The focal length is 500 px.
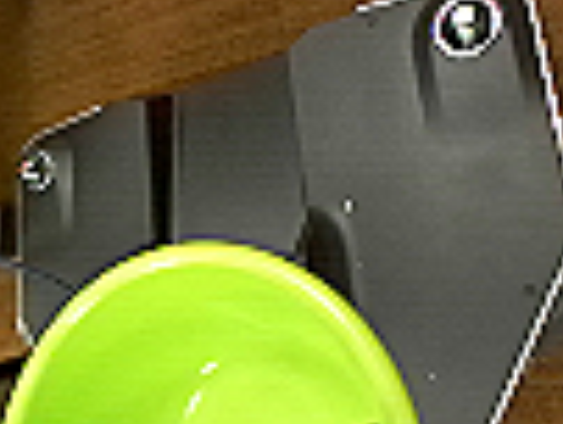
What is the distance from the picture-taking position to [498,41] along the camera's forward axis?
0.417 meters

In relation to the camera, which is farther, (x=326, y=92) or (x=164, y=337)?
(x=326, y=92)

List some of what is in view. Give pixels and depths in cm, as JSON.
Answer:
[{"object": "lime-green bowl", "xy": [197, 376], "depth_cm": 16.9}]

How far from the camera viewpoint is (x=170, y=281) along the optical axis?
0.476 feet

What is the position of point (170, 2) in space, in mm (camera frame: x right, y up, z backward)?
(-166, 314, -781)

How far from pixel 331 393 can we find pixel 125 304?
2.63 inches

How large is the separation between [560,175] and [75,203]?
1.801 ft

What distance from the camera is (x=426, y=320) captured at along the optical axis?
42.4 cm

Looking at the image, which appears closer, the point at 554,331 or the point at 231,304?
the point at 231,304

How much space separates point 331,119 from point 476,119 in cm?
13.4

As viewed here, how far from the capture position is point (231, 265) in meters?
0.138

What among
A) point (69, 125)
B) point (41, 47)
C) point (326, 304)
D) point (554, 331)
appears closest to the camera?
point (326, 304)

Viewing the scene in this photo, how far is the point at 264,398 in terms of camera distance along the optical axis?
0.536 ft

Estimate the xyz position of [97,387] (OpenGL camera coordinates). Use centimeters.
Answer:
(-5.6, -5.4, -15.6)

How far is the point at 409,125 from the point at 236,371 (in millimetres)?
336

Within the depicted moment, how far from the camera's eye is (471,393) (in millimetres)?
394

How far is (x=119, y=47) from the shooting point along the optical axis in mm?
826

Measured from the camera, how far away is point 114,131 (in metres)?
0.635
